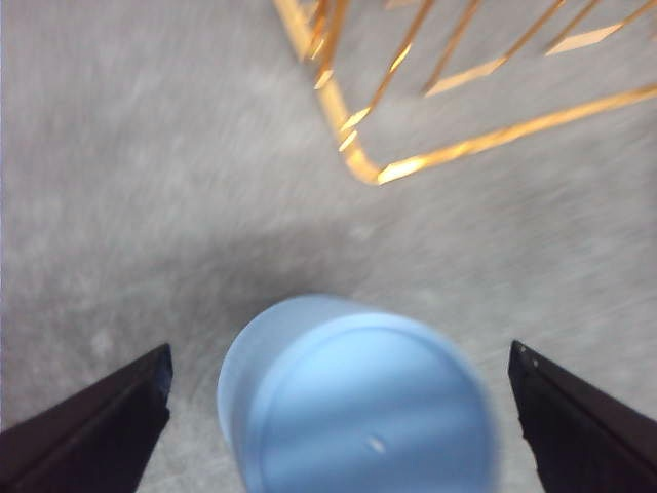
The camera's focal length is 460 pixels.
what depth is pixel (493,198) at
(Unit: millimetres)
243 millimetres
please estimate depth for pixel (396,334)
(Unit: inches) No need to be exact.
4 inches
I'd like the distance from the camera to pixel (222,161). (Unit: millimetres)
224 millimetres
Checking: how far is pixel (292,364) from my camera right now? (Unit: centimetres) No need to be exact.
10 centimetres
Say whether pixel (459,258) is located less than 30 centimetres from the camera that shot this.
yep
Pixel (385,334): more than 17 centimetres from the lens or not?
nope
